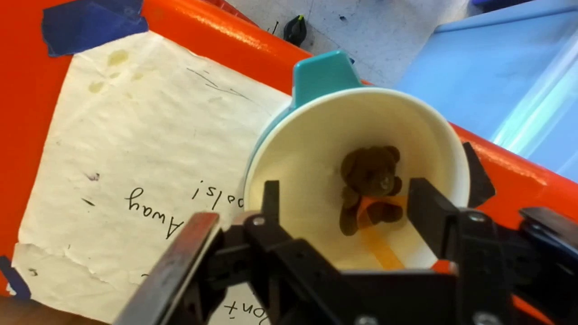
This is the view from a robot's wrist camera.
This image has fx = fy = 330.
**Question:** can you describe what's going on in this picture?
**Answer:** a dark gripper is reaching over a white cup or bowl with a teal handle, and there's a little brown teddy bear inside it. it sits on a bright orange surface next to a worn paper with upside-down handwriting, held down with blue tape. there's also something blue and shiny off to the upper right.

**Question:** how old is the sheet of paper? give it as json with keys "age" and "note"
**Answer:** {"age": null, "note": "can't tell the paper's age from a photo"}

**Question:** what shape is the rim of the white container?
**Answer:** round

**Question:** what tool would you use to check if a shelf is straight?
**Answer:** a spirit level

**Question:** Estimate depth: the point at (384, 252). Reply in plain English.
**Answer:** In camera coordinates, the point at (384, 252) has a depth of 22.8 centimeters.

